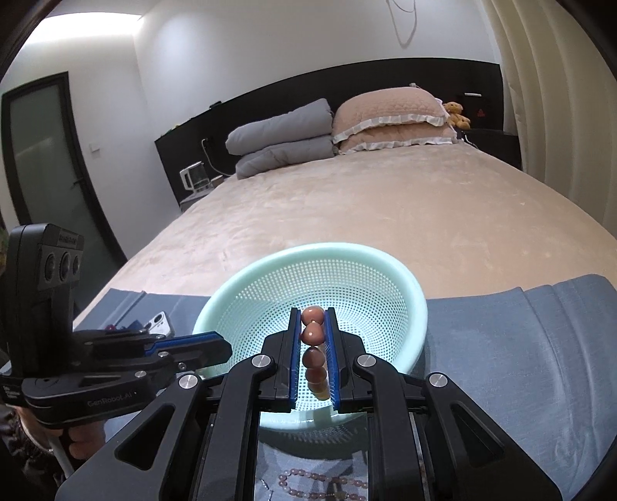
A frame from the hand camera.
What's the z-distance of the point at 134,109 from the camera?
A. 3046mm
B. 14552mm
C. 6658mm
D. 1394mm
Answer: D
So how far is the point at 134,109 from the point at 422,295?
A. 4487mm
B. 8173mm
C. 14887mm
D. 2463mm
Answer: D
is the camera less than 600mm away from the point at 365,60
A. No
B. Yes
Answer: A
